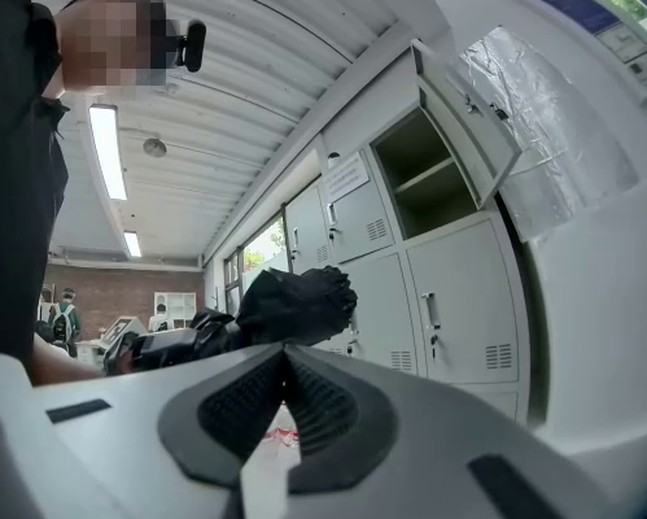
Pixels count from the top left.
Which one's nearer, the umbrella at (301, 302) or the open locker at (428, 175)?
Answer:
The umbrella
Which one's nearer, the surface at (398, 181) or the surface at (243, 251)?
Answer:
The surface at (398, 181)
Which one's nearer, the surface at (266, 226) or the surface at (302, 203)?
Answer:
The surface at (302, 203)
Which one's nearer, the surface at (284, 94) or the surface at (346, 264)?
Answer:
The surface at (346, 264)
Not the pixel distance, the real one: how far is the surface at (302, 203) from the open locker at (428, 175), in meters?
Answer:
Approximately 0.633 metres
